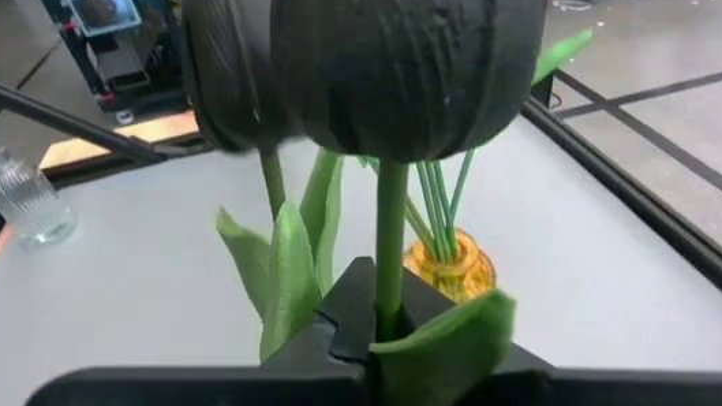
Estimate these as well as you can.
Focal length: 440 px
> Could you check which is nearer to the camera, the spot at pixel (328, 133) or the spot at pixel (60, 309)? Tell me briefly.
The spot at pixel (328, 133), I think.
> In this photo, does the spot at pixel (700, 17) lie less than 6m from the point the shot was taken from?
Yes
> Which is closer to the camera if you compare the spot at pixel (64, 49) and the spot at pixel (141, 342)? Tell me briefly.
Closer: the spot at pixel (141, 342)
